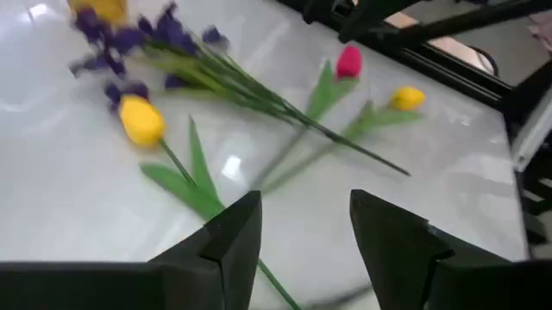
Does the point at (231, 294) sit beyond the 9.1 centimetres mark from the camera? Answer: no
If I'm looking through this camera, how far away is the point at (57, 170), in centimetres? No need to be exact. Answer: 23 centimetres
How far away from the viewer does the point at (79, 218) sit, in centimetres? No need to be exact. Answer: 21 centimetres
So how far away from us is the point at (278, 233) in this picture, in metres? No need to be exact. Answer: 0.25 metres
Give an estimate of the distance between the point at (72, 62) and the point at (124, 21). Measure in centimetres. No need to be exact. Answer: 9 centimetres
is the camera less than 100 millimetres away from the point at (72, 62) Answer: no
